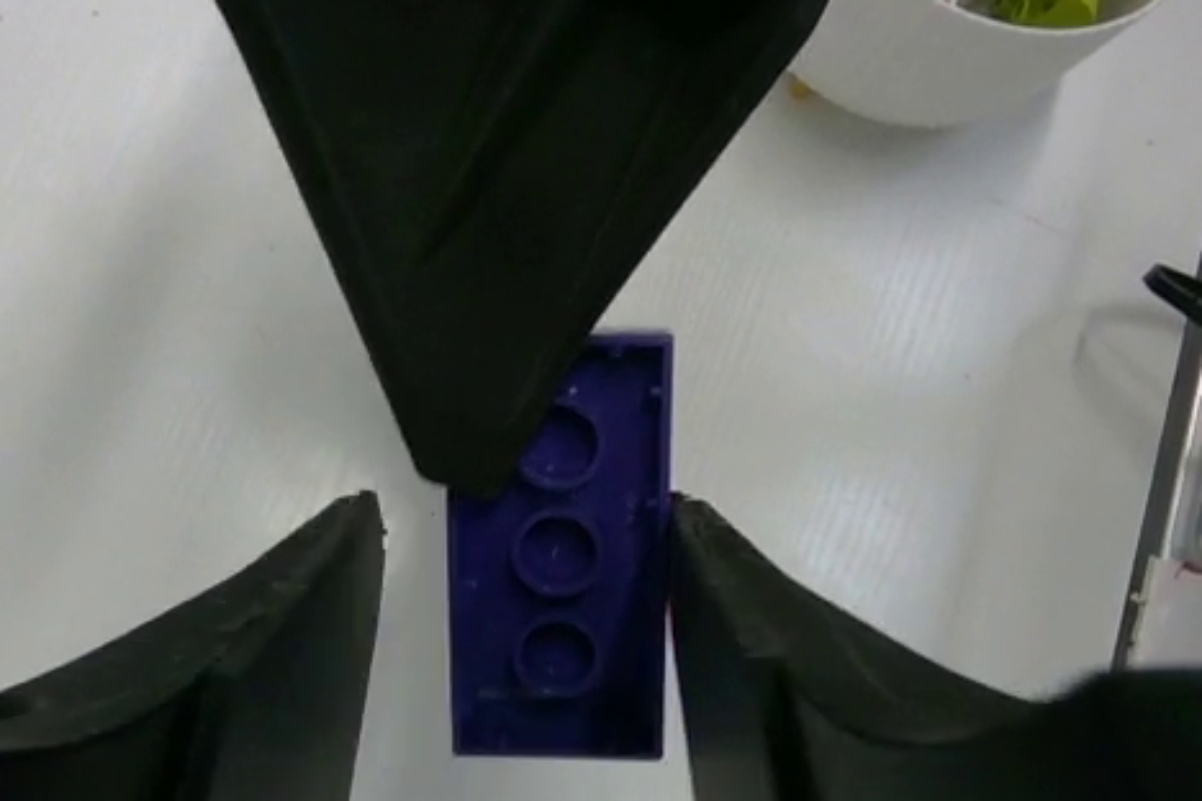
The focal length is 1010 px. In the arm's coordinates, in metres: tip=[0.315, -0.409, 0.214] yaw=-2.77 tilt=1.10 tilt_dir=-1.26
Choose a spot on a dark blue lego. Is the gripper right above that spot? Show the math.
Dark blue lego: pixel (558, 563)
Spot straight below the gripper: (519, 521)
Offset right in the picture ≈ 0.005 m
Offset up in the picture ≈ -0.005 m
Picture right, in the arm's axes = (cos(yaw), sin(yaw)) = (cos(-2.77), sin(-2.77)) = (-0.932, -0.363)
Picture up, in the arm's axes = (-sin(yaw), cos(yaw)) = (0.363, -0.932)
Move = offset right · picture right + offset up · picture up = 0.005 · (-0.932, -0.363) + (-0.005) · (0.363, -0.932) = (-0.006, 0.003) m
Target = tip + move = (0.315, -0.409) + (-0.006, 0.003) = (0.309, -0.406) m
Length of the move = √((-0.006)² + 0.003²) = 0.007 m
Lined up (within 0.02 m)? 0.007 < 0.02, so yes
